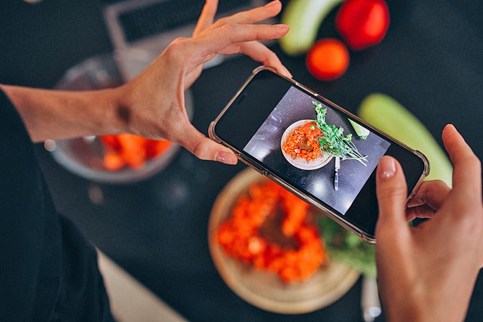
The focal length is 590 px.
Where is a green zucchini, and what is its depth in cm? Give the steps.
Position in the image: (407, 132)
Endpoints: (366, 97), (451, 173)
Span in the image = sqrt((451 - 366)^2 + (173 - 97)^2) = 114 px
Actual span: about 17.8 cm
Depth = focal length * actual span / span in the image = 590 * 17.8 / 114 = 92.1 cm
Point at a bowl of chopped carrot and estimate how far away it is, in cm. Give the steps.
Position in the image: (274, 248)
Endpoints: (220, 192), (327, 305)
Span in the image = sqrt((327 - 220)^2 + (305 - 192)^2) = 156 px
Actual span: about 23.4 cm
Depth = focal length * actual span / span in the image = 590 * 23.4 / 156 = 88.5 cm
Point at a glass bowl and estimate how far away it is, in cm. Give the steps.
Position in the image: (93, 147)
Endpoints: (85, 60), (116, 182)
Span in the image = sqrt((116 - 85)^2 + (182 - 60)^2) = 126 px
Actual span: about 20.5 cm
Depth = focal length * actual span / span in the image = 590 * 20.5 / 126 = 96.0 cm
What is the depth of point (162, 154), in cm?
93.4
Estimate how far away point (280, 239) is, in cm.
90.6
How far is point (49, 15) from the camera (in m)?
1.029
